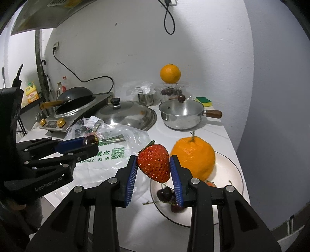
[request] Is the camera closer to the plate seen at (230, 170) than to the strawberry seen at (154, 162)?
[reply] no
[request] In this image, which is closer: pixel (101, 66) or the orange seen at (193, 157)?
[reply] the orange seen at (193, 157)
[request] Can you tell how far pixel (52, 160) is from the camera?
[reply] 9.0 centimeters
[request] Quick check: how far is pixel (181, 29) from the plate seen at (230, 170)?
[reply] 66.1 centimeters
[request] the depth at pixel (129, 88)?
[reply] 71.4 centimeters
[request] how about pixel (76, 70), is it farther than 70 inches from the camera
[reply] no
